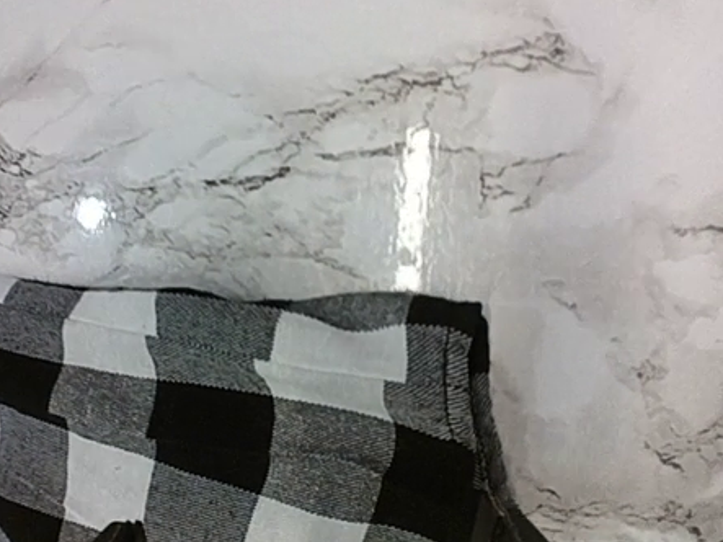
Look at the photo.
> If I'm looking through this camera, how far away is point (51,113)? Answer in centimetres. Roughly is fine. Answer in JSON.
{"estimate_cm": 20}
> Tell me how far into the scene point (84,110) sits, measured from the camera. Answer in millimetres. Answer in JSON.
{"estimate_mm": 193}
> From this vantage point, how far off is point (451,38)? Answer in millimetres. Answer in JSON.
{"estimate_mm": 165}
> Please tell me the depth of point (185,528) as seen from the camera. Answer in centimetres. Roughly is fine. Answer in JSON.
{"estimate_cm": 17}
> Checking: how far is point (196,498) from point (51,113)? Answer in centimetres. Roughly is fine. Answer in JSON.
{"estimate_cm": 16}
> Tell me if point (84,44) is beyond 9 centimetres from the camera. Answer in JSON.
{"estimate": true}
